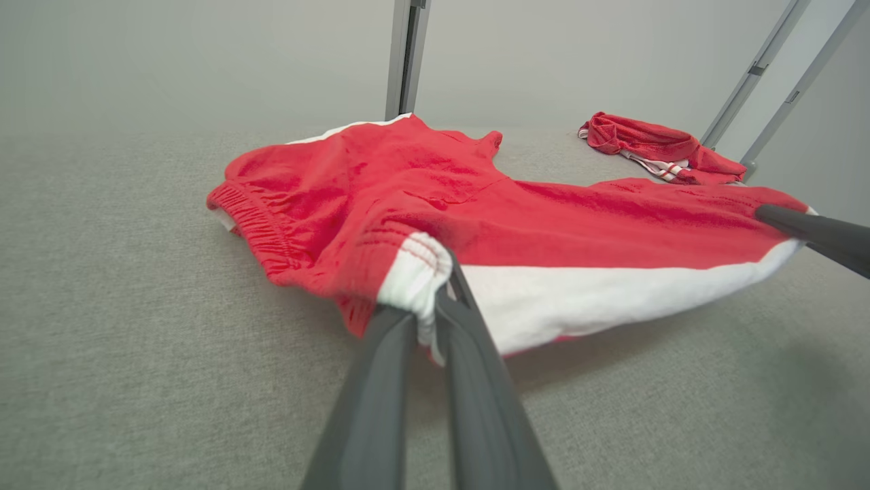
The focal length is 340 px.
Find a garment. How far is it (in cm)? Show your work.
Location: (660, 147)
Edges: (591, 119), (732, 181)
Span in the image = √((732 - 591)² + (181 - 119)²) = 154 px
Actual span ≈ 20.4 cm
Depth = focal length · actual span / span in the image = 340 · 20.4 / 154 = 45.0 cm
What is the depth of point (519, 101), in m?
0.805
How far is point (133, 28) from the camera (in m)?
0.489
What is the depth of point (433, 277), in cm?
8.3
